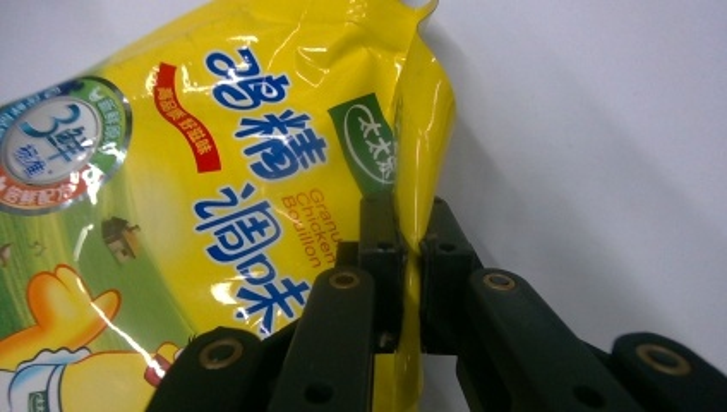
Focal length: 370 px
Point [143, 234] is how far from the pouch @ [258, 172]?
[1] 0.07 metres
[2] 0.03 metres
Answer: [2] 0.03 metres
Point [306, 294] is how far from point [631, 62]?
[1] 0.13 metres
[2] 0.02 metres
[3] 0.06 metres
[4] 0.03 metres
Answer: [1] 0.13 metres
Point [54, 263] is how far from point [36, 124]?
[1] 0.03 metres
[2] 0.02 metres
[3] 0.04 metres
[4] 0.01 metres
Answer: [3] 0.04 metres
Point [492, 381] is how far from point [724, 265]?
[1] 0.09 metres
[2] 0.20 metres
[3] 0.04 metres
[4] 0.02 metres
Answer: [1] 0.09 metres
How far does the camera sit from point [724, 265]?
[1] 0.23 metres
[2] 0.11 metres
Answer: [2] 0.11 metres
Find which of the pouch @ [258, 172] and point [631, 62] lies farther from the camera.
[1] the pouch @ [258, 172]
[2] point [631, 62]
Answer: [2] point [631, 62]
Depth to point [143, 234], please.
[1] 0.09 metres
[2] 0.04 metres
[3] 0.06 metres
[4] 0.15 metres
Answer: [1] 0.09 metres
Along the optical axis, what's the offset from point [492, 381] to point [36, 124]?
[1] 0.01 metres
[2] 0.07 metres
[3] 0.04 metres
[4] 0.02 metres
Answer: [3] 0.04 metres
